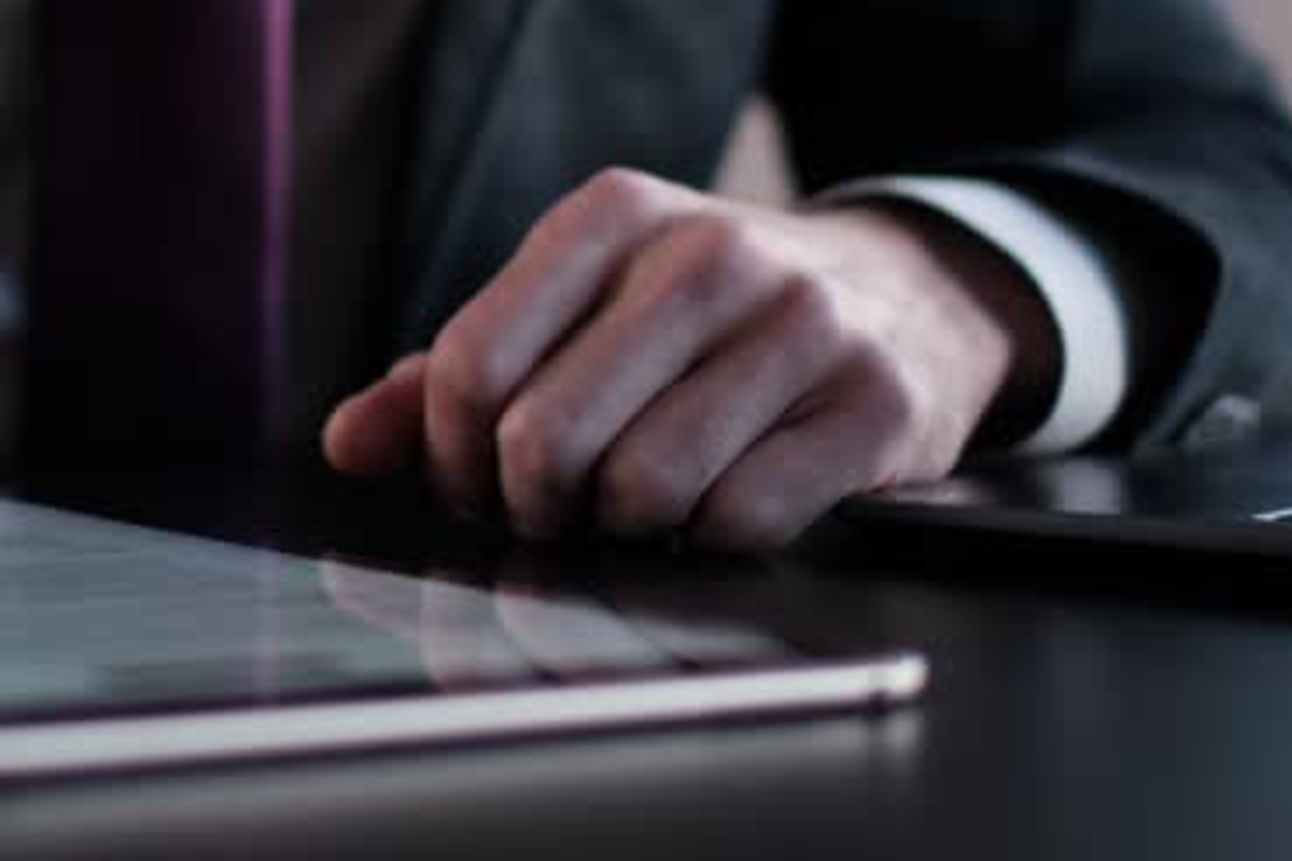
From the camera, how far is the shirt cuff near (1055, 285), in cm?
103.2
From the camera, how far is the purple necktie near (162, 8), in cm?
120.0
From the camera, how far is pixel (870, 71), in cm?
137.0
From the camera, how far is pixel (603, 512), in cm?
87.9
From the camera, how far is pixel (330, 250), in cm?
128.2
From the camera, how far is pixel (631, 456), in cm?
87.3
